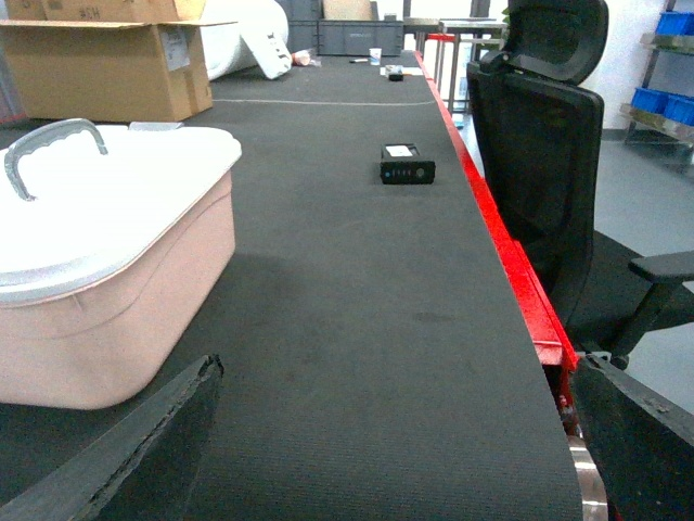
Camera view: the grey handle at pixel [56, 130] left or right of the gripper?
left
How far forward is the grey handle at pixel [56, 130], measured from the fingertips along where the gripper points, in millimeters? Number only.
305
